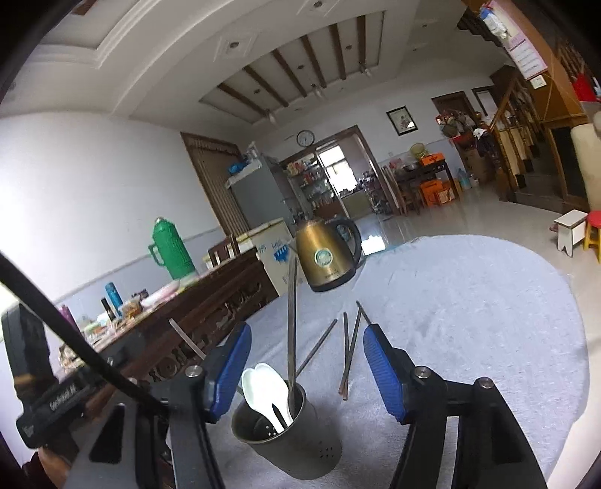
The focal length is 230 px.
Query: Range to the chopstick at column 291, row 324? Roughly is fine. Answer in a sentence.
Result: The camera sees the chopstick at column 291, row 324 at a depth of 212 mm.
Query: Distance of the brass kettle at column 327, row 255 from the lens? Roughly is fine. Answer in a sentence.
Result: In camera coordinates, the brass kettle at column 327, row 255 has a depth of 672 mm.
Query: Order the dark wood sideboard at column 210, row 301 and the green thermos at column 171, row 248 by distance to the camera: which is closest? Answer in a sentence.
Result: Of the two, the dark wood sideboard at column 210, row 301 and the green thermos at column 171, row 248, the one nearest the camera is the dark wood sideboard.
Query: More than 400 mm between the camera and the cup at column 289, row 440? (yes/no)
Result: No.
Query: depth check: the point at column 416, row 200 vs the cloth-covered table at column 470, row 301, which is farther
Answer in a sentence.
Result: For the point at column 416, row 200 versus the cloth-covered table at column 470, row 301, the deeper object is the point at column 416, row 200.
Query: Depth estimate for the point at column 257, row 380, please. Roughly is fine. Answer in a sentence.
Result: The point at column 257, row 380 is at a depth of 207 mm.
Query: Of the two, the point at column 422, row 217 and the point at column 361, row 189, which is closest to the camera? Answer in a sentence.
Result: Comparing the point at column 422, row 217 with the point at column 361, row 189, the nearer to the camera is the point at column 422, row 217.
